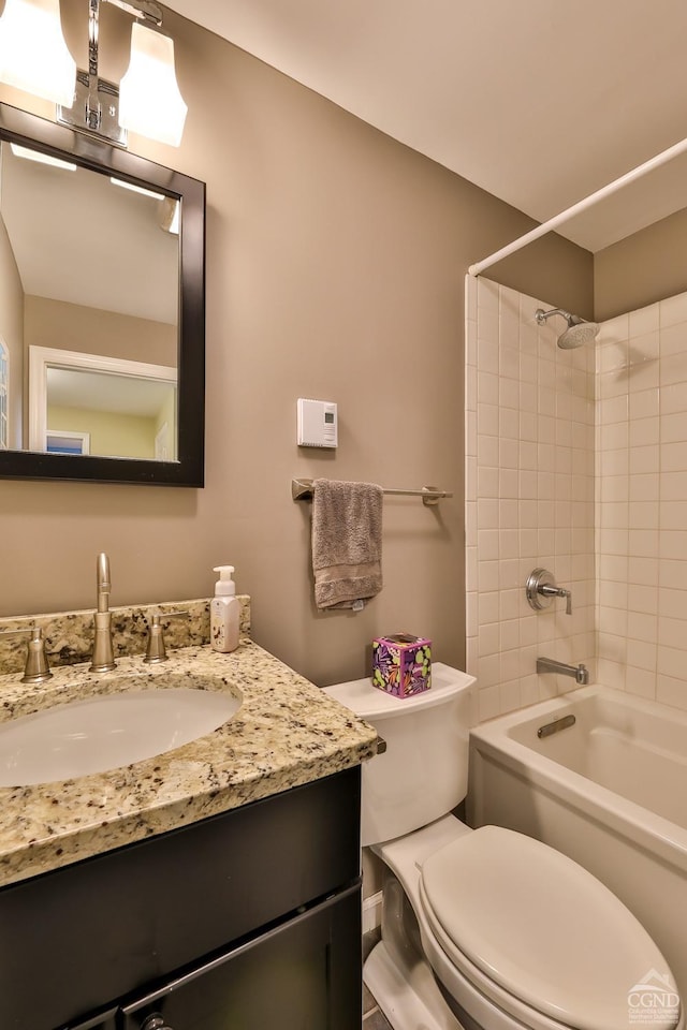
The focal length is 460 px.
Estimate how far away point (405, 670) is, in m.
1.204
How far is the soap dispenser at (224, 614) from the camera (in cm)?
99.4
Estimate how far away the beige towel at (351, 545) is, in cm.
122.7
